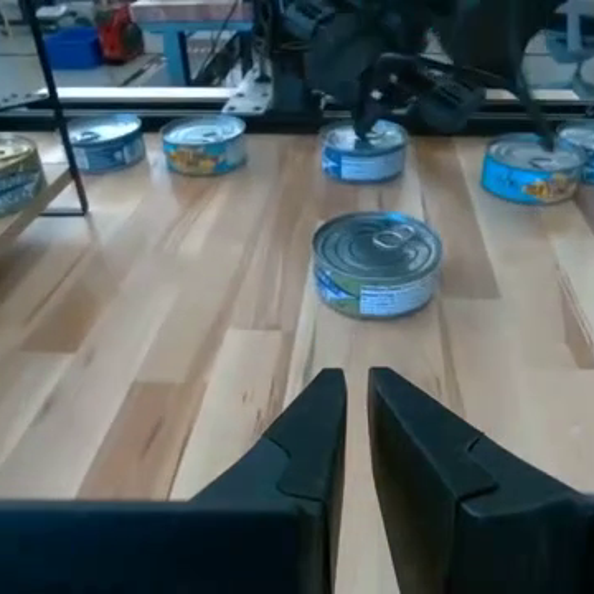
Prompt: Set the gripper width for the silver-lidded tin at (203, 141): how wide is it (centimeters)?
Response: I'd put it at 7.8 cm.

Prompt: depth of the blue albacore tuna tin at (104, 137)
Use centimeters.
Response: Approximately 53.4 cm.

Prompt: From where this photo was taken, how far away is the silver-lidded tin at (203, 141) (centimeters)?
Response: Roughly 51.7 cm from the viewpoint.

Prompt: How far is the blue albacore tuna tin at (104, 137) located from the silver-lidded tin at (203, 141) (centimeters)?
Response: Just about 10.5 cm.

